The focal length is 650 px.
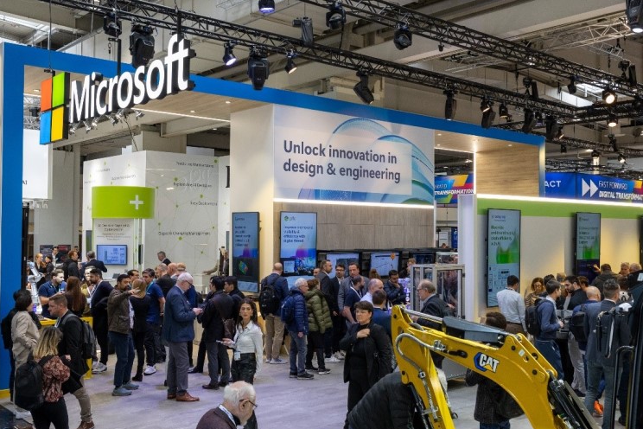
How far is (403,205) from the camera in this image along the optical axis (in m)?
13.1

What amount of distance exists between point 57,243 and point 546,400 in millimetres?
22979

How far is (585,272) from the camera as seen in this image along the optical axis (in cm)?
1165

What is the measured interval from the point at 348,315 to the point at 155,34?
7440 mm

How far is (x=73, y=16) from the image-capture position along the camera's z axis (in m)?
13.9

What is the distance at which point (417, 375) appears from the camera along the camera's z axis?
11.9ft

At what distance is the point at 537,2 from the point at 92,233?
36.8 ft

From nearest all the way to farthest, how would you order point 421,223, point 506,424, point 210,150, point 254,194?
point 506,424, point 254,194, point 421,223, point 210,150

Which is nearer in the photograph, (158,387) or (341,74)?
(158,387)

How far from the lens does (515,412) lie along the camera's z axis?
4.21m

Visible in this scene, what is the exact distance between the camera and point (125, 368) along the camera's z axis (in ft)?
25.5

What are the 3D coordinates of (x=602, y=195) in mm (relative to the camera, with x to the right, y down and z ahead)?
(8787, -580, 19907)

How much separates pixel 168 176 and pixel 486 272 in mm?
10174

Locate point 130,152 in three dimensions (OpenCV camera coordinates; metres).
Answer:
(-5.31, -1.71, 18.08)

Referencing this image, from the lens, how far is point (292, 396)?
7.49 meters

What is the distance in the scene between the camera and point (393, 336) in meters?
3.99

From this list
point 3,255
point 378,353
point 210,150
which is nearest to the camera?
point 378,353

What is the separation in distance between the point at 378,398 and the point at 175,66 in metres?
4.57

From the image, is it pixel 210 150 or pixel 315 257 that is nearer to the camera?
pixel 315 257

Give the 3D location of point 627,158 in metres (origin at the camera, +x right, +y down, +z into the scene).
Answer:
(11.70, -2.14, 24.39)

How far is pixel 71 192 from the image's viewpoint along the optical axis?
78.0ft

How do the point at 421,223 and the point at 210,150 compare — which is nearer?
the point at 421,223

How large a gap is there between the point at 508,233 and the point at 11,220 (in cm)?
688
